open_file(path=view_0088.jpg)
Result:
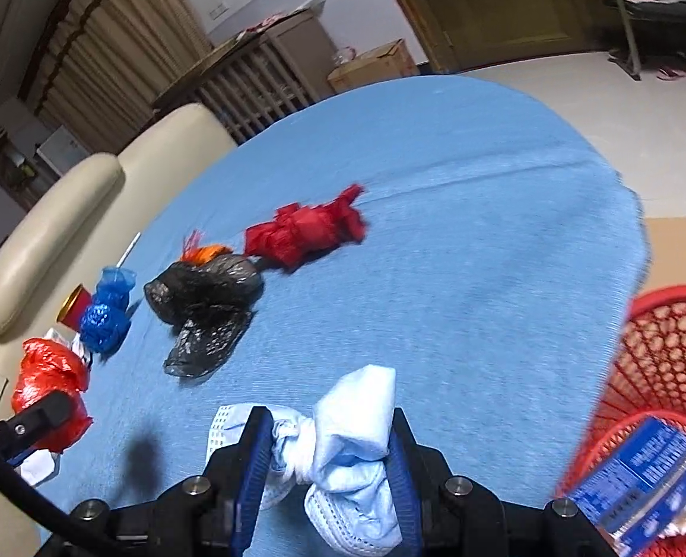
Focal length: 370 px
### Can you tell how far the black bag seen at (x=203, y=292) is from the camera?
Approximately 0.294m.

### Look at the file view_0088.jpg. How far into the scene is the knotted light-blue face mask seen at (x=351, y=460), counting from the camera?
About 0.098m from the camera.

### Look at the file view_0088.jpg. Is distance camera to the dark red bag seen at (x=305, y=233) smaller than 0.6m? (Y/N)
Y.

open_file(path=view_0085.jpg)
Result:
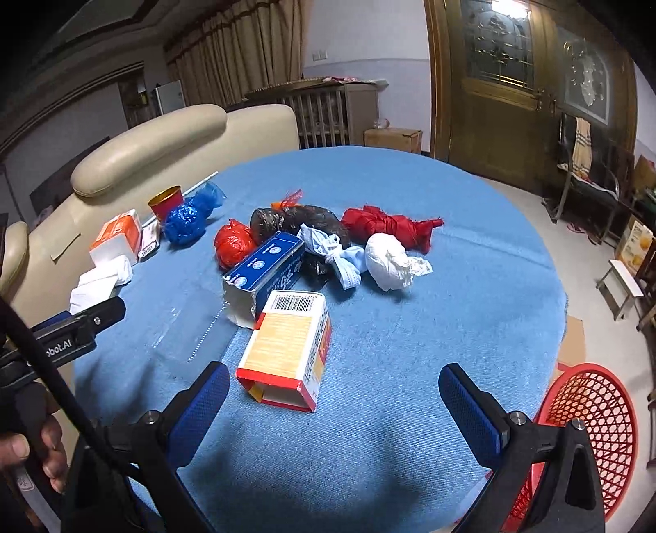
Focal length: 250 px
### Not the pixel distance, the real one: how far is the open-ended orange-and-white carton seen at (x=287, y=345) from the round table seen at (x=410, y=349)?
0.105m or so.

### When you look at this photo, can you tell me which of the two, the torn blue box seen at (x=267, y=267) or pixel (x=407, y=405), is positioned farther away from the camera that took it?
Farther: the torn blue box seen at (x=267, y=267)

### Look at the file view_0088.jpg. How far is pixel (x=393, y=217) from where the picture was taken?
The depth is 0.293m.

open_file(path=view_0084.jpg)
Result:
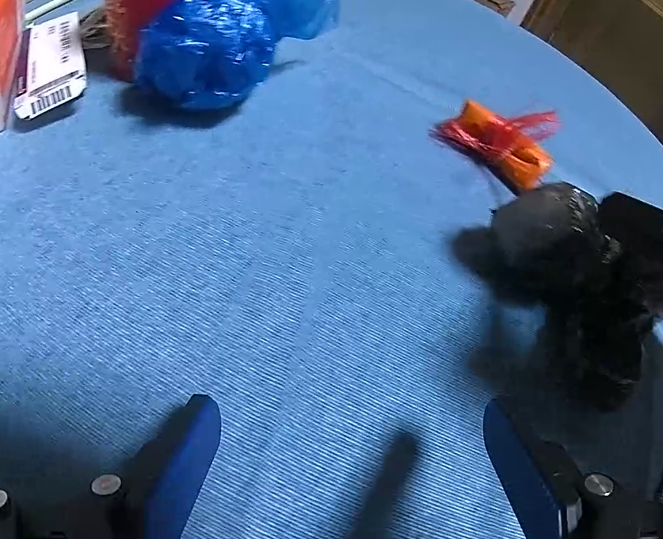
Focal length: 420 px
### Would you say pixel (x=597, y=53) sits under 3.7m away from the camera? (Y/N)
Y.

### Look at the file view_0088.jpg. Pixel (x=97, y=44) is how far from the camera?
Depth: 2.327m.

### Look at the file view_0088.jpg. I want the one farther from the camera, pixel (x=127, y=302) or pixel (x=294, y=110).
I'd go with pixel (x=294, y=110).

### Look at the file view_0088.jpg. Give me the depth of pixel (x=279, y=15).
The depth is 1.874m.

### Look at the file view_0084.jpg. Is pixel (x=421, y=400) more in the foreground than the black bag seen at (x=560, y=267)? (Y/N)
Y.

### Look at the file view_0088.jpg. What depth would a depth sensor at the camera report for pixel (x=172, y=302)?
Close to 0.307m.

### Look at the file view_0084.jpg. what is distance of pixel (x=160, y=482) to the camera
0.073m, roughly.

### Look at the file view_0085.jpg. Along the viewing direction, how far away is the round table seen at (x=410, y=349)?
I'd estimate 0.204m.

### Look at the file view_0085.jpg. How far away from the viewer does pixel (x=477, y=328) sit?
That's 0.208m.

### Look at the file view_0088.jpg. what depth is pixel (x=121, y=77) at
About 2.648m from the camera.

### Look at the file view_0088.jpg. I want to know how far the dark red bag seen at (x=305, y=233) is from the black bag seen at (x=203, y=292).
Straight line: 0.099m.

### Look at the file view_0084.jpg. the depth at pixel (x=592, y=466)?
The depth is 0.143m.

